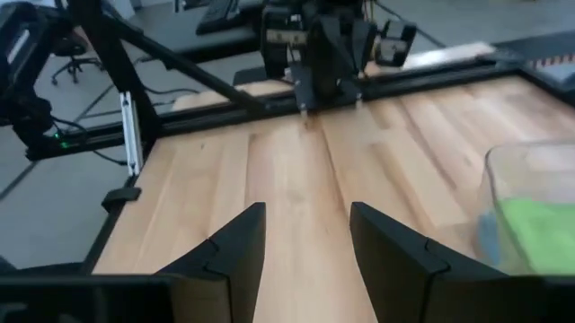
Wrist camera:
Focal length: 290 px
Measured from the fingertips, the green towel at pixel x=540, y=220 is 10.5 in away.
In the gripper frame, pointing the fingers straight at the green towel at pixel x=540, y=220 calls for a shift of 8.6 in to the right and 3.2 in down.
